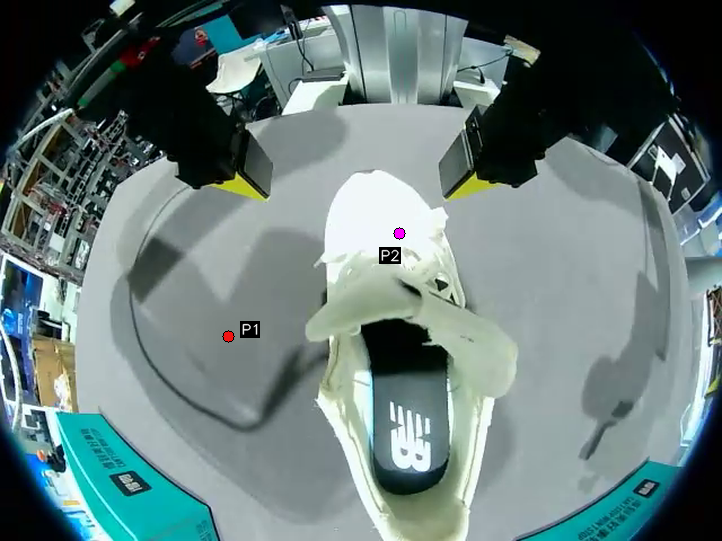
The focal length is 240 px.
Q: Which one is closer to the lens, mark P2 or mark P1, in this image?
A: Mark P2
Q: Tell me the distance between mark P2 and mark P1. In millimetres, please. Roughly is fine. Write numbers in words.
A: One hundred ninety-nine millimetres
